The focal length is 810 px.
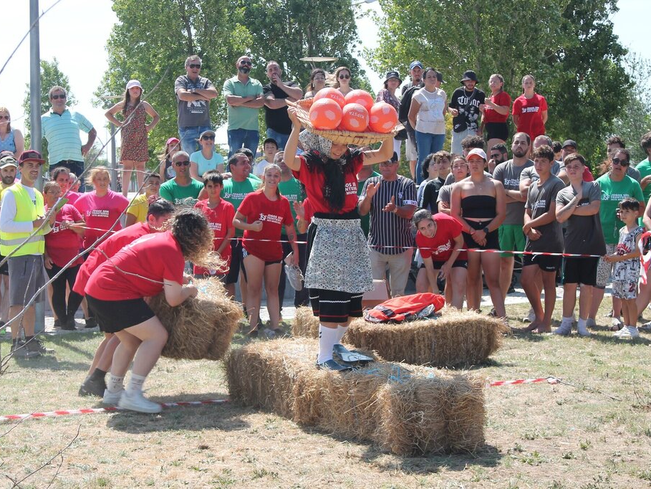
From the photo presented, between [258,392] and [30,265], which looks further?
[30,265]

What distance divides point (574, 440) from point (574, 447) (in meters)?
0.16

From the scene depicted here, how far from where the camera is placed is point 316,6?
1482 inches

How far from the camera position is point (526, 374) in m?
7.39

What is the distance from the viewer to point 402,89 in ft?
48.3

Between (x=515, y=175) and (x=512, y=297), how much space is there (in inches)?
114

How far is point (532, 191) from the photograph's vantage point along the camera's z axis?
9946 mm

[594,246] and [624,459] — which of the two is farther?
[594,246]

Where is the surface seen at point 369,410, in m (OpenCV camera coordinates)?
(0.28, 1.08, 5.30)

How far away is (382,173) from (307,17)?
2944cm

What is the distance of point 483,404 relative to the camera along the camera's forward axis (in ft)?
16.9

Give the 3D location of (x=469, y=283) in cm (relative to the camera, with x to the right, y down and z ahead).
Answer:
(176, 48, 999)

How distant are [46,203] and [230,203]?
7.48 ft

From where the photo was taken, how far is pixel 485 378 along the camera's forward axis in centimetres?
528

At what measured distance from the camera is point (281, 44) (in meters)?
37.6

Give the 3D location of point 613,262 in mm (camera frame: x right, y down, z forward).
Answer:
(3538, 224, 10058)

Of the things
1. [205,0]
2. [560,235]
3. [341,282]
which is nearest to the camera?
[341,282]

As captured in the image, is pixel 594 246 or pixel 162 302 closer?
pixel 162 302

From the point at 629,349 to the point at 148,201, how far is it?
223 inches

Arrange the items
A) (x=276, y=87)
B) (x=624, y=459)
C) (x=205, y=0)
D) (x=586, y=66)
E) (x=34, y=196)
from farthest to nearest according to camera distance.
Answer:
(x=586, y=66) → (x=205, y=0) → (x=276, y=87) → (x=34, y=196) → (x=624, y=459)

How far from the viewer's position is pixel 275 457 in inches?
200

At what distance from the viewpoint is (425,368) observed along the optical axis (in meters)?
5.56

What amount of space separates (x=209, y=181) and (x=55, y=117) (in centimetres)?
373
